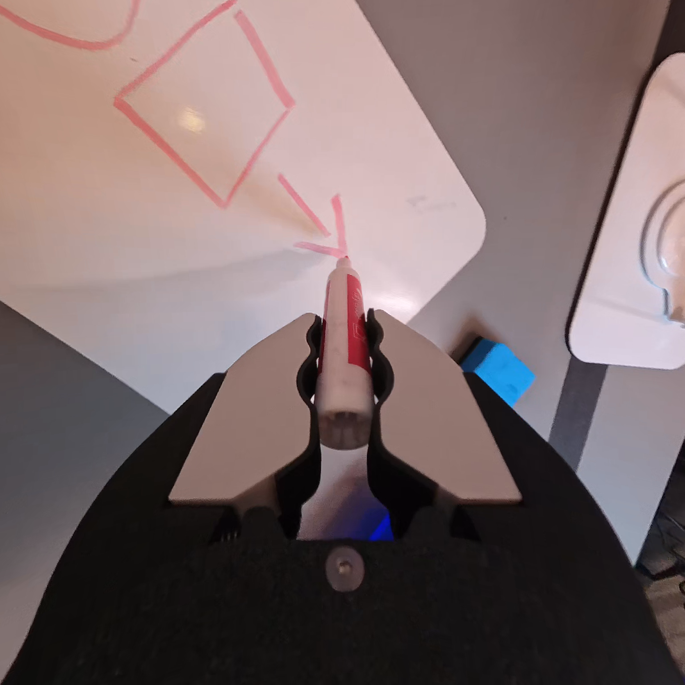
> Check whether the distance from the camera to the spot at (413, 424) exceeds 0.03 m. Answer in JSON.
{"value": true}
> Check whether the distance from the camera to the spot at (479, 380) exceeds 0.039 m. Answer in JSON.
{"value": true}
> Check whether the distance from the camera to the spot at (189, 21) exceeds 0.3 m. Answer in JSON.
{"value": false}
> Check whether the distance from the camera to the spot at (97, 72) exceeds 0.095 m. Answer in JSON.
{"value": true}
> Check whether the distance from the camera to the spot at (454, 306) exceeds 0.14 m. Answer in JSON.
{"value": true}
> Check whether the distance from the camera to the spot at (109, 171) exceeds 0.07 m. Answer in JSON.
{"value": true}
